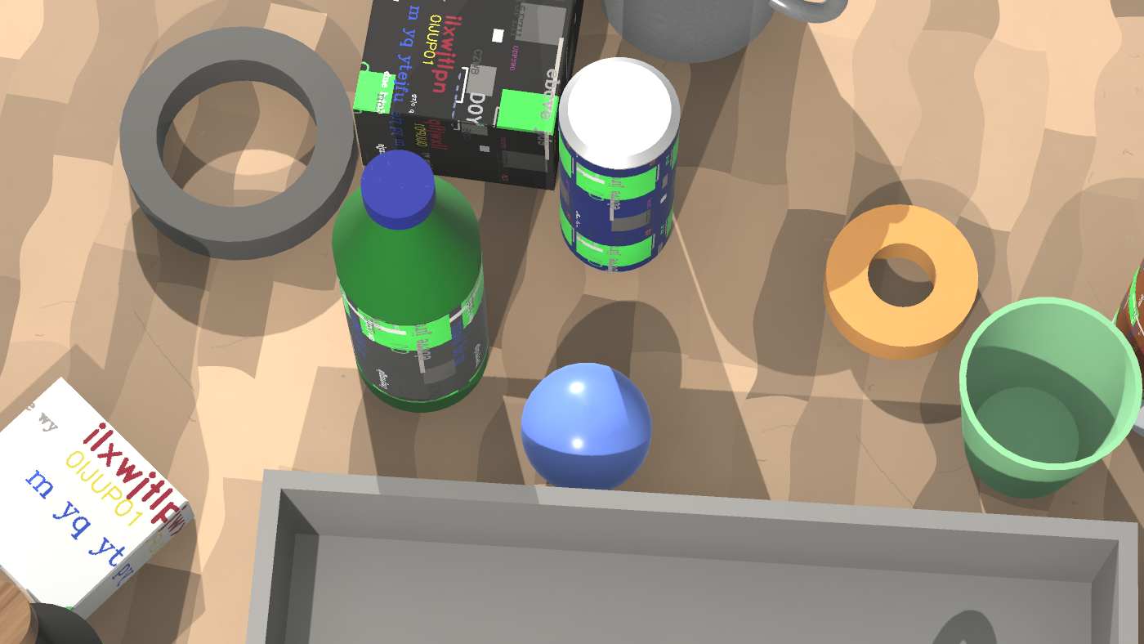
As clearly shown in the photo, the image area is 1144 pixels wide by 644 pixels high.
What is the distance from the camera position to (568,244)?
4.584 ft

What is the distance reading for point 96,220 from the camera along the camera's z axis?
141.0cm

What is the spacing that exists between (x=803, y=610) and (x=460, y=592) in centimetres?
15.6

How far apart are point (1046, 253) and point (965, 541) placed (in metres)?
0.176

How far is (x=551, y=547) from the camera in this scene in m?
1.348

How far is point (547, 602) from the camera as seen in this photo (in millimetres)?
1343

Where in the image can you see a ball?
(586, 427)

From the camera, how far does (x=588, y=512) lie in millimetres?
1290

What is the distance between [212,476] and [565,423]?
17.3cm

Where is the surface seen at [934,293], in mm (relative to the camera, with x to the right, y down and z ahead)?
(169, -13, 1377)

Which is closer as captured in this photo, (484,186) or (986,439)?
(986,439)

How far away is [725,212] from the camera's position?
4.630ft

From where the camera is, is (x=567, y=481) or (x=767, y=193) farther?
(x=767, y=193)

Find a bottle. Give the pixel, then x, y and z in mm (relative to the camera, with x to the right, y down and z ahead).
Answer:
(412, 284), at (-67, -16, 1236)

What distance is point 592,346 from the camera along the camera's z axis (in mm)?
1388

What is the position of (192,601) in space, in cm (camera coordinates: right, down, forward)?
(-17.3, 12.7, 134.7)

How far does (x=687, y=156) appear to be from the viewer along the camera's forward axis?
1421 mm

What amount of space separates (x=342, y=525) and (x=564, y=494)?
0.371ft
